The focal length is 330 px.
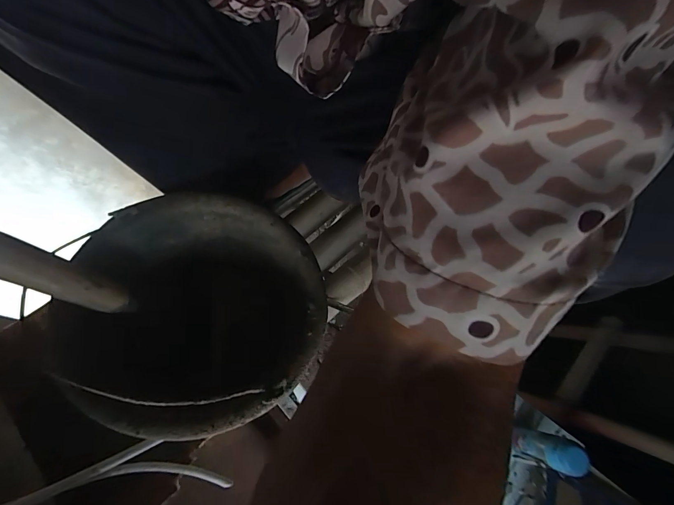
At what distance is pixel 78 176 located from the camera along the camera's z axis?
1.374 meters

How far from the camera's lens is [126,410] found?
10.87 inches

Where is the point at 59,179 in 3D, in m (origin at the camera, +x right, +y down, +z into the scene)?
(-1.127, -0.296, 1.317)

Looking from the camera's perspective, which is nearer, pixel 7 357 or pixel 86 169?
pixel 7 357

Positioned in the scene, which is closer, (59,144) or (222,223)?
(222,223)

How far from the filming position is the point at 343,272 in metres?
0.548

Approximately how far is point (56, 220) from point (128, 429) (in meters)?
1.531

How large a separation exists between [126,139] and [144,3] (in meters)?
0.130

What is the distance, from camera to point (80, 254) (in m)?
0.330

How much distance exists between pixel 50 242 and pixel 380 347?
1.750 m

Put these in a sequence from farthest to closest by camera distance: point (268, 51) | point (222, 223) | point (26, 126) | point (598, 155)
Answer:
point (26, 126)
point (222, 223)
point (268, 51)
point (598, 155)

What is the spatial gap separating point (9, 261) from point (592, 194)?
0.360 metres

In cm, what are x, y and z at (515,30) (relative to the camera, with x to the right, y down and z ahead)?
(5.6, -7.0, 10.4)

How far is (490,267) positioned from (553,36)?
0.208 ft

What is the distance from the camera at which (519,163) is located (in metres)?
0.097

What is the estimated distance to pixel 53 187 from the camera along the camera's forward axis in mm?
1318

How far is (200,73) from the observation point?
0.284 meters

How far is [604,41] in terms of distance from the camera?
3.03 inches

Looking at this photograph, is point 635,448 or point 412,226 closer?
point 412,226

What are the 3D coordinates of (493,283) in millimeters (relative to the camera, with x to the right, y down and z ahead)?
(48, 10, 100)

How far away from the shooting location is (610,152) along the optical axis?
0.304 ft

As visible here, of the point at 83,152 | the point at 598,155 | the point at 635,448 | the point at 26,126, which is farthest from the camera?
the point at 83,152

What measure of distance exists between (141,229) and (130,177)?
1.410m
